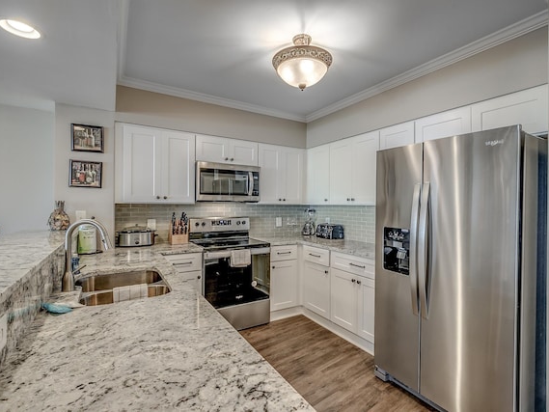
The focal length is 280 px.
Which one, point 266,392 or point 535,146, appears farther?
point 535,146

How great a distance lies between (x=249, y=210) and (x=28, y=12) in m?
2.70

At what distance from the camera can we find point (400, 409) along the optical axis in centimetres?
186

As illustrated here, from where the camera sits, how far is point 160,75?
269 centimetres

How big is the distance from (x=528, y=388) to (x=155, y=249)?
2.86 meters

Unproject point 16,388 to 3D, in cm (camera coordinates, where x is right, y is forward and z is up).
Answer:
(-60, 67, -42)

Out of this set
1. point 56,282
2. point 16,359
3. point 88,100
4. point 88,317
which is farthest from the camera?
point 88,100

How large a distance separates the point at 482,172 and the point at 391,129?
1.32 metres

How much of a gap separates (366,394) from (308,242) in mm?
1601

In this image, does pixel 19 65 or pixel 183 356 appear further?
pixel 19 65

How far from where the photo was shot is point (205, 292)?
2.83 meters

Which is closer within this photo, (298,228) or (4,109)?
(4,109)

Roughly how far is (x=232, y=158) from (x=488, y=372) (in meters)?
2.88

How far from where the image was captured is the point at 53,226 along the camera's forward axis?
248 cm

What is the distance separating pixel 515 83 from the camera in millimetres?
1907

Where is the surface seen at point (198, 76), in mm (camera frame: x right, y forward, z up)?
(-718, 2701, 1224)

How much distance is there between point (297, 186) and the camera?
384 centimetres

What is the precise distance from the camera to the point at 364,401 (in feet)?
6.34

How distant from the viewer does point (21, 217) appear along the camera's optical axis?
300 cm

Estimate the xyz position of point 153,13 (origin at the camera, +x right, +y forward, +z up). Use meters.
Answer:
(-0.76, 1.81, 1.21)

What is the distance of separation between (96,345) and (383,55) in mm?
2567

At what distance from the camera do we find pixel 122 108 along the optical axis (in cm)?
281

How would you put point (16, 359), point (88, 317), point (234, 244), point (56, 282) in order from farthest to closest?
point (234, 244), point (56, 282), point (88, 317), point (16, 359)
